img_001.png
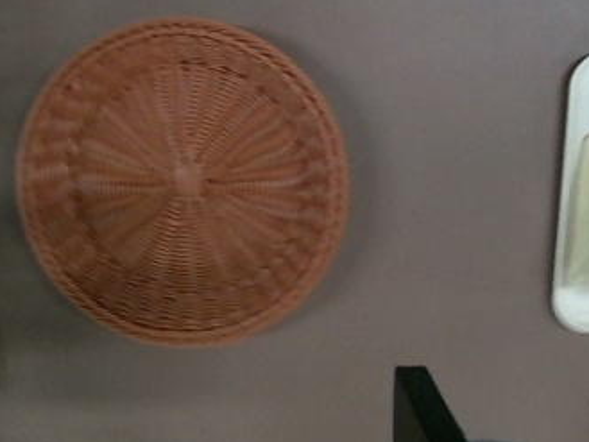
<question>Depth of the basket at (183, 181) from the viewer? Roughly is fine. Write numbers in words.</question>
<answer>sixty-five centimetres</answer>
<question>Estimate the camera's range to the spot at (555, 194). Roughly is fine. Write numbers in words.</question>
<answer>sixty-five centimetres</answer>
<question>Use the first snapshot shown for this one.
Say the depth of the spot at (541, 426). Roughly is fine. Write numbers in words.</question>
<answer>seventy-one centimetres</answer>
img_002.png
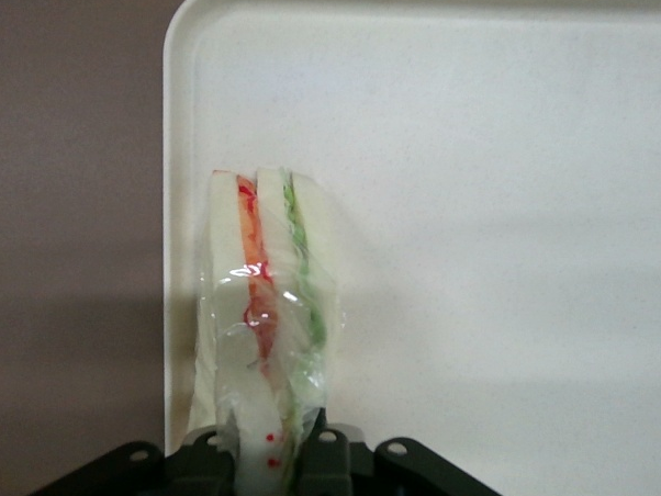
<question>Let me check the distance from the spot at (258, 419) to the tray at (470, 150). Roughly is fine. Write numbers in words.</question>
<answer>fifteen centimetres</answer>
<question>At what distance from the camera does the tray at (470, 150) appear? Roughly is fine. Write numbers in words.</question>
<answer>twenty centimetres</answer>
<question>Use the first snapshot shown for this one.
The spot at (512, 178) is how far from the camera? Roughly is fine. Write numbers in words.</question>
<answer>sixty-five centimetres</answer>
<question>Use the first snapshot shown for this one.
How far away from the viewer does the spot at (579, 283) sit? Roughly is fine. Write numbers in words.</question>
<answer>sixty-seven centimetres</answer>
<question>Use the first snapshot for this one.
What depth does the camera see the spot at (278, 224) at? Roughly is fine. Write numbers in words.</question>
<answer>sixty-six centimetres</answer>
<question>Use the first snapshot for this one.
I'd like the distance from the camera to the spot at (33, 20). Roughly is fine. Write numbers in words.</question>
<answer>sixty-three centimetres</answer>
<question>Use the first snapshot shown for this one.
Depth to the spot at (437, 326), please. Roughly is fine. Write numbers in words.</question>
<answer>sixty-nine centimetres</answer>
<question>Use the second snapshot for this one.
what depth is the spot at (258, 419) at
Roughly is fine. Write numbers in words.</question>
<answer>twelve centimetres</answer>
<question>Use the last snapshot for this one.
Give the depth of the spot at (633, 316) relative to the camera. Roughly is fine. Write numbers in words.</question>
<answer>twenty centimetres</answer>
